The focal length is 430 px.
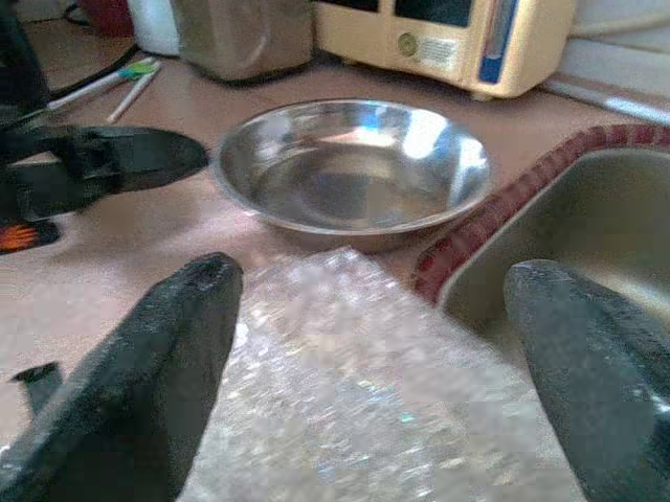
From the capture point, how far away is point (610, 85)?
403 millimetres

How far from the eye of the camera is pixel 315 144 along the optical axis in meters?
0.290

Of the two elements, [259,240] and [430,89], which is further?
[430,89]

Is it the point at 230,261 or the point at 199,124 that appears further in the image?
the point at 199,124

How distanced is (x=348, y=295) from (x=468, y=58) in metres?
0.269

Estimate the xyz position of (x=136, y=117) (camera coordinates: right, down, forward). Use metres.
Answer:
(-0.167, -0.109, 0.350)

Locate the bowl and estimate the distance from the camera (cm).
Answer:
[351,163], 27.9 cm

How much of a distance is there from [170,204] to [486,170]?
0.614 feet

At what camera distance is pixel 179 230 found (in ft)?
0.778

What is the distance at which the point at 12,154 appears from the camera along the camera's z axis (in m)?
0.166

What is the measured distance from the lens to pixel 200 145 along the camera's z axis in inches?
8.47

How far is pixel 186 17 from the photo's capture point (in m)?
0.386

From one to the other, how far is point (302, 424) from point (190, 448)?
2.07 inches

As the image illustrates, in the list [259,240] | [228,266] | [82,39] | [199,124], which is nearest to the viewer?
[228,266]

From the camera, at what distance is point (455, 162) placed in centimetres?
25.5

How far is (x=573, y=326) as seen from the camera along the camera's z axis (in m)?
0.075

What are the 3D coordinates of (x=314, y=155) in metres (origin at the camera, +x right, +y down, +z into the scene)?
(-0.014, -0.063, 0.286)

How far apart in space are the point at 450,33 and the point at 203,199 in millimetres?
234
